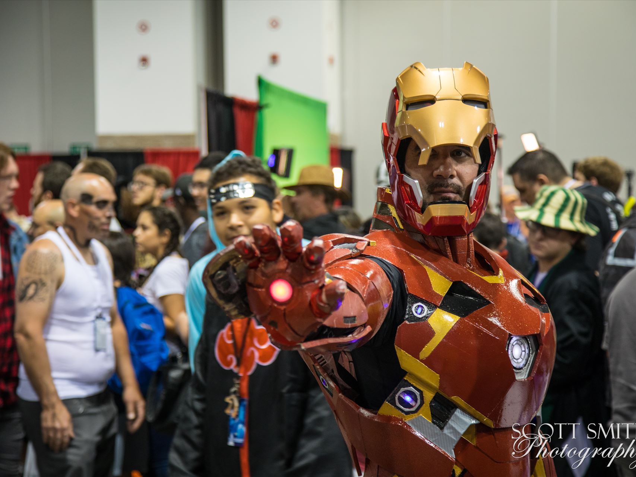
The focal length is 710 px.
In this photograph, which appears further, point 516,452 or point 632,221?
point 632,221

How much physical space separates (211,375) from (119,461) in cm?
226

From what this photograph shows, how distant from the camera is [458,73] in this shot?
1673mm

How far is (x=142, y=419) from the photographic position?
3.67 meters

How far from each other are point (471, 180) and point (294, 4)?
791 cm

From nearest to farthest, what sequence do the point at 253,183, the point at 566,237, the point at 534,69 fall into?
the point at 253,183 → the point at 566,237 → the point at 534,69

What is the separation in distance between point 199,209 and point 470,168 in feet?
12.2

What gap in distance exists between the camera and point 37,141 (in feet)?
44.2

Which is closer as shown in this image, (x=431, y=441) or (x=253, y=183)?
(x=431, y=441)

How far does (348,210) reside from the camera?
6885 millimetres

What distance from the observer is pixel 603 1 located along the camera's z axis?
3.20 m

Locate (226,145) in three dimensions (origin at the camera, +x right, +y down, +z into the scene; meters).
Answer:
(-1.21, -1.22, 9.37)

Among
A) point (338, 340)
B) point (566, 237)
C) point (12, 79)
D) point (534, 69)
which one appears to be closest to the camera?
point (338, 340)

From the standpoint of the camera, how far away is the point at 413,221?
165 cm

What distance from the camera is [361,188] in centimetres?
1262

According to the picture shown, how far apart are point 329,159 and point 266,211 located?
9374 mm

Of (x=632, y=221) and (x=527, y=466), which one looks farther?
(x=632, y=221)

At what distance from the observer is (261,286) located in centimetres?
118

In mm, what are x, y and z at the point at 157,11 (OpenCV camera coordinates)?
(-2604, -3686, 11538)

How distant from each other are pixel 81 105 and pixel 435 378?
13.1 meters

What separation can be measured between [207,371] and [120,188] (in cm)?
659

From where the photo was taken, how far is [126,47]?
11.2 metres

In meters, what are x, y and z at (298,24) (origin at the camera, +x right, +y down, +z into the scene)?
(-0.27, -3.04, 10.06)
